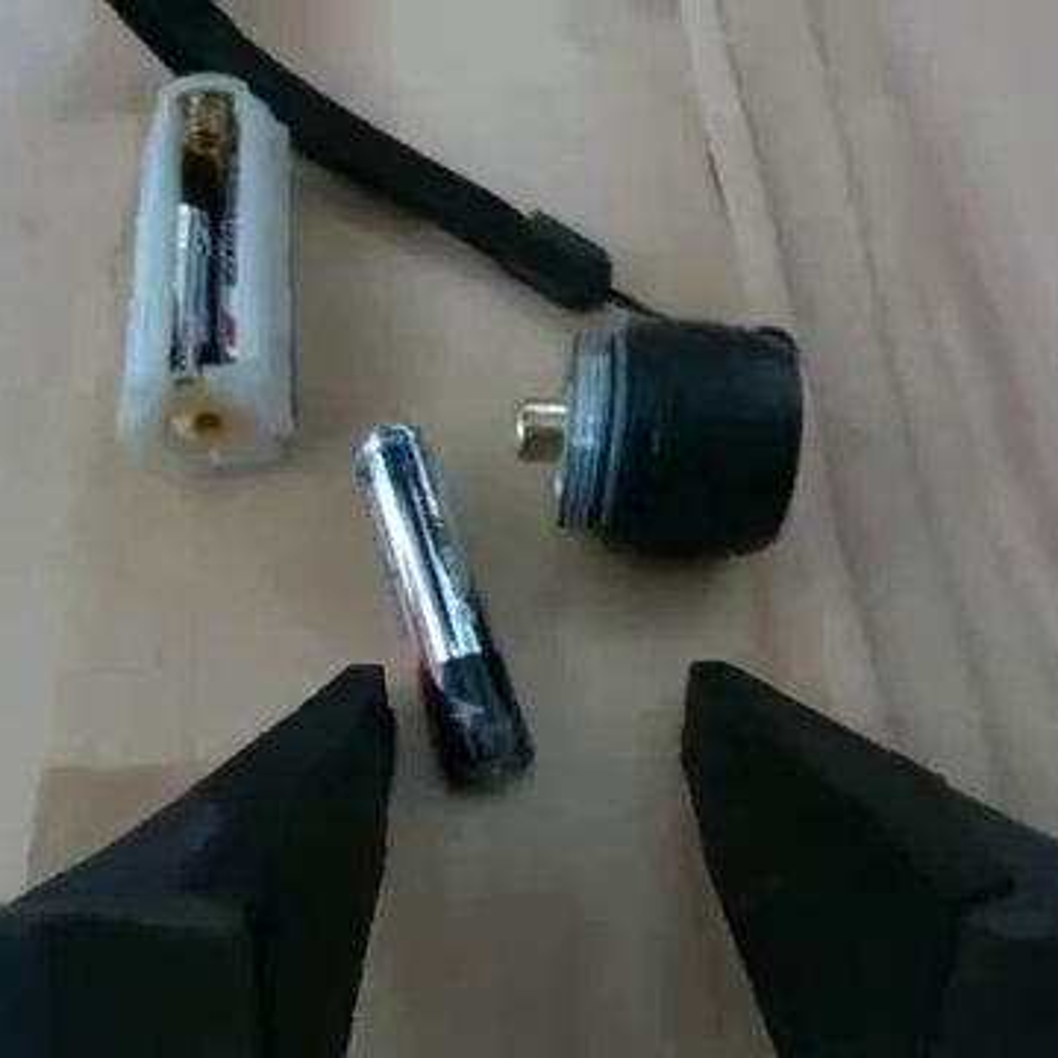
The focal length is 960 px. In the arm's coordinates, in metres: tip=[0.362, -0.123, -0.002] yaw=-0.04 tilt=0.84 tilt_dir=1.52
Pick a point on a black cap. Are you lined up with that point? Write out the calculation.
Black cap: pixel (683, 436)
Going straight down, the gripper lands at: (540, 707)
Error right in the image ≈ 0.012 m
Error up in the image ≈ 0.020 m
Image right, in the arm's axes = (cos(yaw), sin(yaw)) = (cos(-0.04), sin(-0.04)) = (0.999, -0.040)
Image up, in the arm's axes = (-sin(yaw), cos(yaw)) = (0.040, 0.999)
Move = error right × image right + error up × image up = 0.012 × (0.999, -0.040) + 0.020 × (0.040, 0.999) = (0.013, 0.019) m
Goal = tip + move = (0.362, -0.123) + (0.013, 0.019) = (0.375, -0.104) m
Length of the move = √(0.013² + 0.019²) = 0.023 m
Lined up (within 0.02 m)? 0.023 ≥ 0.02, so no
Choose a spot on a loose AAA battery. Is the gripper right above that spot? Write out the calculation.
Loose AAA battery: pixel (442, 601)
Going straight down, the gripper lands at: (540, 707)
Error right in the image ≈ -0.011 m
Error up in the image ≈ 0.009 m
Image right, in the arm's axes = (cos(yaw), sin(yaw)) = (cos(-0.04), sin(-0.04)) = (0.999, -0.040)
Image up, in the arm's axes = (-sin(yaw), cos(yaw)) = (0.040, 0.999)
Move = error right × image right + error up × image up = -0.011 × (0.999, -0.040) + 0.009 × (0.040, 0.999) = (-0.011, 0.009) m
Goal = tip + move = (0.362, -0.123) + (-0.011, 0.009) = (0.351, -0.114) m
Length of the move = √((-0.011)² + 0.009²) = 0.014 m
Lined up (within 0.02 m)? 0.014 < 0.02, so yes
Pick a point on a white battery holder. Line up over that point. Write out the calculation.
White battery holder: pixel (210, 280)
Going straight down, the gripper lands at: (540, 707)
Error right in the image ≈ -0.040 m
Error up in the image ≈ 0.048 m
Image right, in the arm's axes = (cos(yaw), sin(yaw)) = (cos(-0.04), sin(-0.04)) = (0.999, -0.040)
Image up, in the arm's axes = (-sin(yaw), cos(yaw)) = (0.040, 0.999)
Move = error right × image right + error up × image up = -0.040 × (0.999, -0.040) + 0.048 × (0.040, 0.999) = (-0.038, 0.050) m
Goal = tip + move = (0.362, -0.123) + (-0.038, 0.050) = (0.324, -0.073) m
Length of the move = √((-0.038)² + 0.050²) = 0.063 m
Lined up already (within 0.02 m)? 0.063 ≥ 0.02, so no
